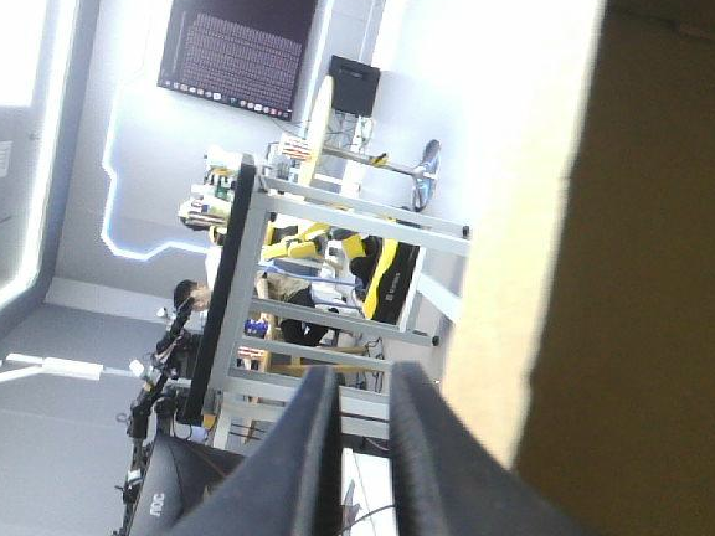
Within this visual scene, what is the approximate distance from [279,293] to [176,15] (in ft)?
11.216

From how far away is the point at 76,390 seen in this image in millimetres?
5144

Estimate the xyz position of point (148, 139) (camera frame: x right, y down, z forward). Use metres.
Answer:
(-2.341, -1.443, 6.867)

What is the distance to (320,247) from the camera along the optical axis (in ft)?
15.282

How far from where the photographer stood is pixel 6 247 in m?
6.291

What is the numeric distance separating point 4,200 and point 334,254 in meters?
3.473

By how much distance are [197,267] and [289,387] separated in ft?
17.931

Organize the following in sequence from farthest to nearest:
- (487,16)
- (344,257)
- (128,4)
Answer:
(128,4) > (344,257) > (487,16)

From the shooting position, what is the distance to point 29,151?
20.335 ft

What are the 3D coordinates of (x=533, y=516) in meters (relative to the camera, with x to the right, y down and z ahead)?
(0.019, 0.027, 0.069)

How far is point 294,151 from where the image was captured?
407.1 cm

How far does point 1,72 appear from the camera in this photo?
17.690 ft

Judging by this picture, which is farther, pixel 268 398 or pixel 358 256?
pixel 358 256

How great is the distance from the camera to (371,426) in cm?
247.1

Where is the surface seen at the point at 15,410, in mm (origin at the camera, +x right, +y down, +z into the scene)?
(-2605, 1082, 4770)

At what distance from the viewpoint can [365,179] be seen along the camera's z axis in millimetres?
5706

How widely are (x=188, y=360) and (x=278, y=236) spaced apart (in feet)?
7.584

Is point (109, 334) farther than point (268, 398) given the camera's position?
Yes

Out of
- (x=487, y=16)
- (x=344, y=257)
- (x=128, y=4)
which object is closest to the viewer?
(x=487, y=16)

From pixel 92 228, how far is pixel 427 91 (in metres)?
4.436

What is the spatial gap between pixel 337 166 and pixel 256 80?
1541mm

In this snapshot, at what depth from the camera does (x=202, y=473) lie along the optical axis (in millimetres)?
1894

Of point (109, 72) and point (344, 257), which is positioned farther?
point (109, 72)
